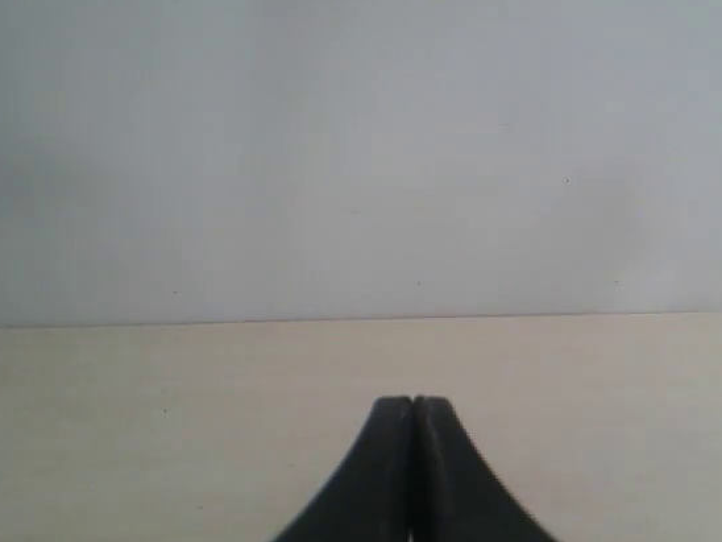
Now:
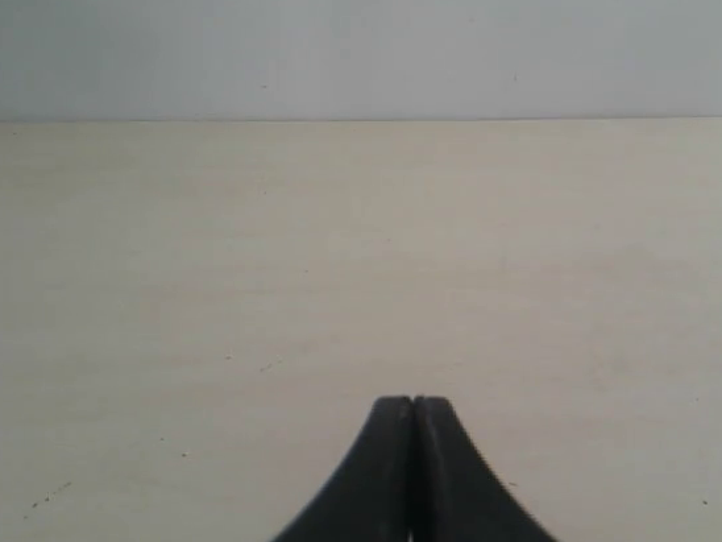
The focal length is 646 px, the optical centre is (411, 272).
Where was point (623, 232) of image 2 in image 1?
[523, 444]
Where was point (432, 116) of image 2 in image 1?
[342, 314]
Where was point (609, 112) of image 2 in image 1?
[508, 309]
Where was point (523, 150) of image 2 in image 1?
[429, 351]
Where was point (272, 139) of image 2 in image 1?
[178, 341]
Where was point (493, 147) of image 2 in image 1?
[400, 347]
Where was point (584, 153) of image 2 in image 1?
[485, 354]
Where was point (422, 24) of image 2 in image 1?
[332, 234]
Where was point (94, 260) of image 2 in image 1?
out of view
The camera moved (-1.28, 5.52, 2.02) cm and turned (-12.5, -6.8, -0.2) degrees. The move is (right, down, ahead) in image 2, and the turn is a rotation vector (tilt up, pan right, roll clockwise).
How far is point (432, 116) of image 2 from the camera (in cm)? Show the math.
In image 1: (342, 314)
Lens distortion: small
With the camera's turn undone = (342, 314) rotated by (12.5, 6.8, 0.2) degrees = (419, 172)
Disparity in y = 172 − 116 = 56 px
Pixels from centre = 172 − 272 = -100 px
Depth = (focal length × move down − pixels from centre × move ahead) / disparity = (646 × 5.52 − (-100) × 2.02) / 56 = (3565.92 − (-202)) / 56 = 3767.92 / 56 = 67.3 cm
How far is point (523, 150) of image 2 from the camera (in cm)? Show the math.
In image 1: (429, 351)
Lens distortion: small
With the camera's turn undone = (429, 351) rotated by (12.5, 6.8, 0.2) degrees = (506, 210)
Disparity in y = 210 − 150 = 60 px
Pixels from centre = 210 − 272 = -62 px
Depth = (focal length × move down − pixels from centre × move ahead) / disparity = (646 × 5.52 − (-62) × 2.02) / 60 = (3565.92 − (-125.24)) / 60 = 3691.16 / 60 = 61.5 cm
